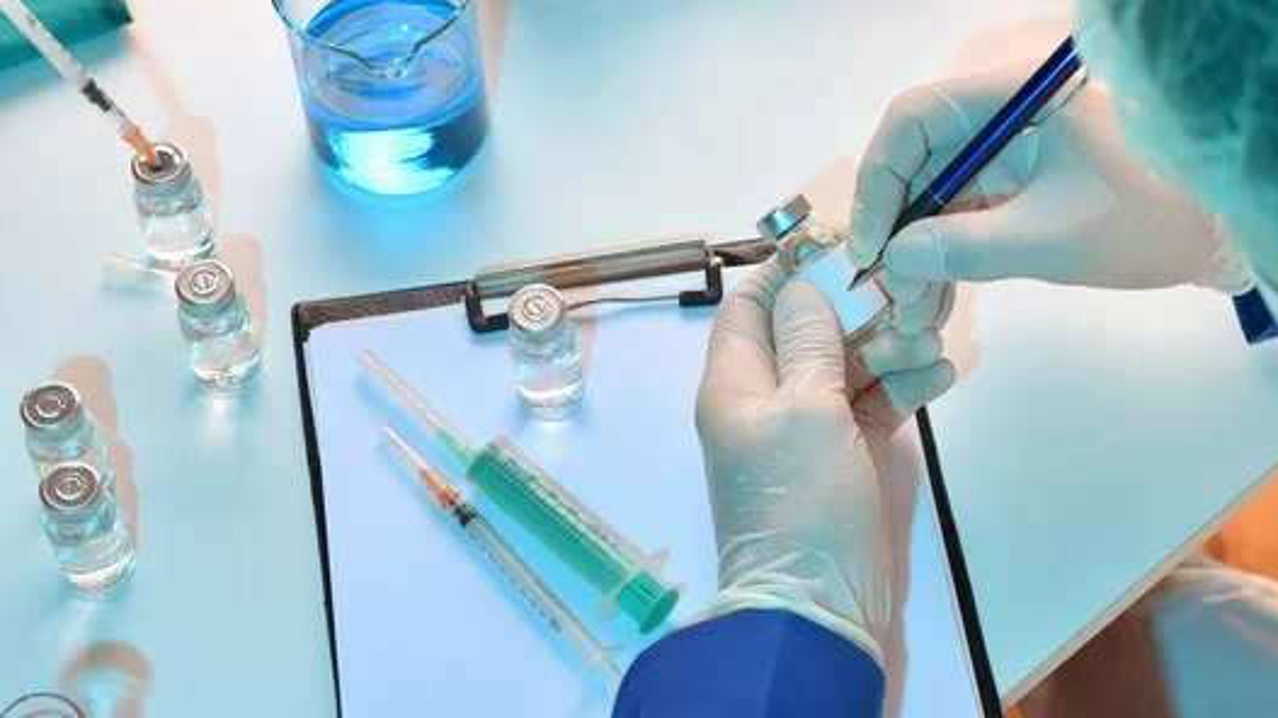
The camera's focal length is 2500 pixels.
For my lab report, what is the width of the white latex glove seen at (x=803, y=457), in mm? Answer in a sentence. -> The true width of the white latex glove seen at (x=803, y=457) is 87 millimeters.
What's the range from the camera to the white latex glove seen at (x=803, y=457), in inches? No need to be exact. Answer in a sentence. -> The white latex glove seen at (x=803, y=457) lies at roughly 34 inches from the camera.
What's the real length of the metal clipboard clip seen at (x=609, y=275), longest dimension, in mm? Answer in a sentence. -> The physical length of the metal clipboard clip seen at (x=609, y=275) comes to roughly 112 millimeters.
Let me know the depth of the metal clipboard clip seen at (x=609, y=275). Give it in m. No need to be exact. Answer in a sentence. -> From the lens, the metal clipboard clip seen at (x=609, y=275) is about 0.91 meters away.
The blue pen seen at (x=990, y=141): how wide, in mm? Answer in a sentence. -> The blue pen seen at (x=990, y=141) has a width of 10 millimeters.
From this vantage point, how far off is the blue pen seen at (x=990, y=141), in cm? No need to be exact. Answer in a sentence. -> Seen from the camera, the blue pen seen at (x=990, y=141) lies at a depth of 85 centimeters.
